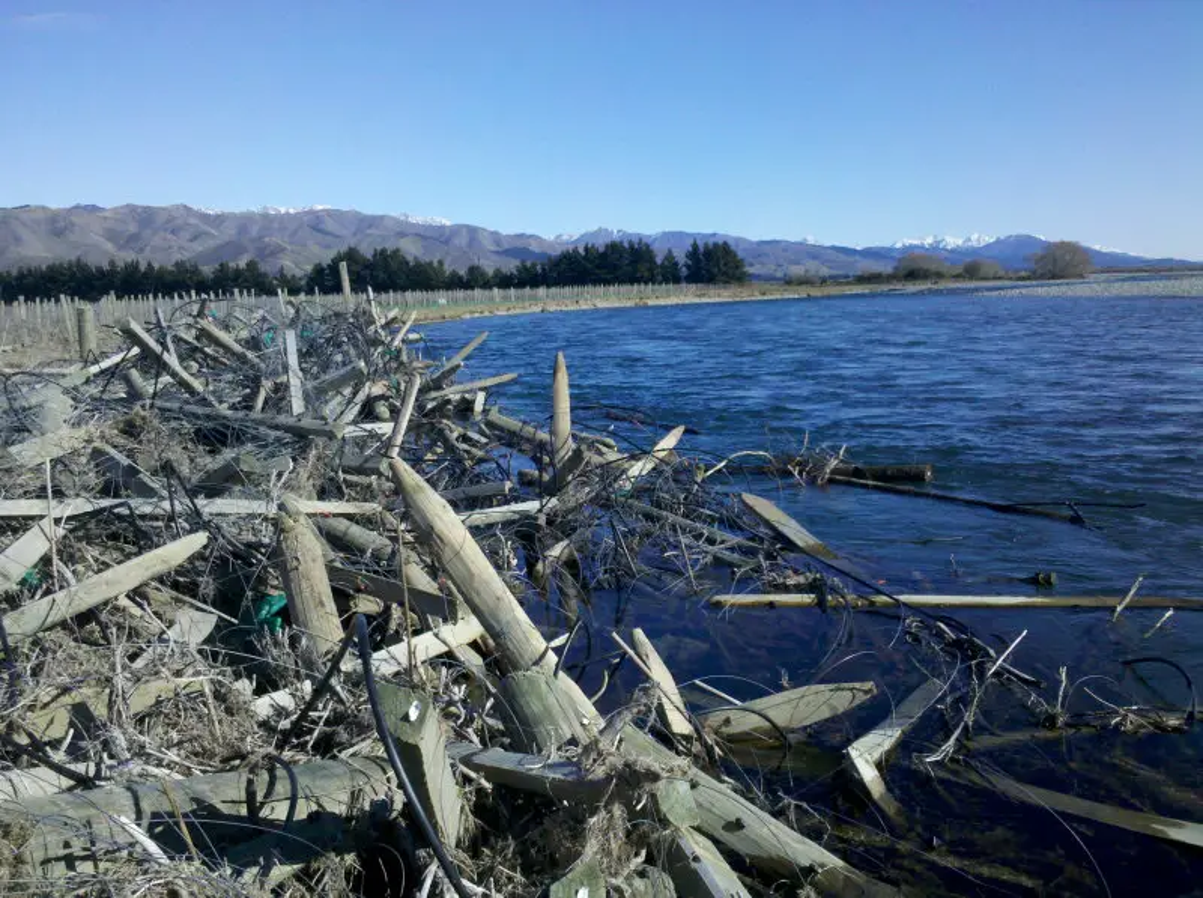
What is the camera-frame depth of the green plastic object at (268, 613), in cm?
472.5
